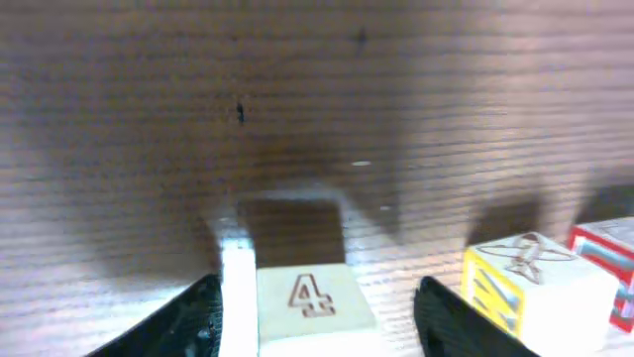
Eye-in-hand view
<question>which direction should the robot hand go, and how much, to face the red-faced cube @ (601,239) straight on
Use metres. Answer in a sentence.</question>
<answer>Slide 0.10 meters to the right and 0.00 meters up.</answer>
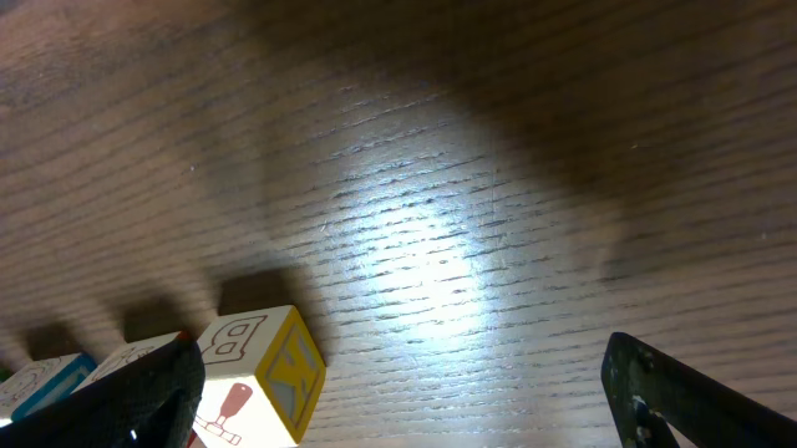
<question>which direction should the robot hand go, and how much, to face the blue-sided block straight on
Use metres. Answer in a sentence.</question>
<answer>Slide 0.13 meters to the left and 0.04 meters down.</answer>
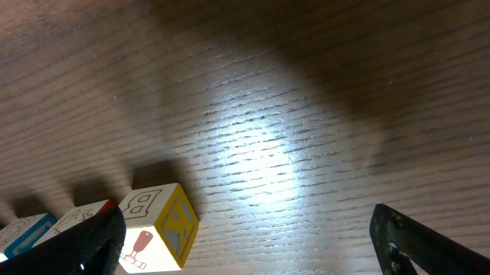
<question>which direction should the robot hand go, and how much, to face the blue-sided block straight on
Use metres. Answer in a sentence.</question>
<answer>Slide 0.13 meters to the left and 0.04 meters down.</answer>
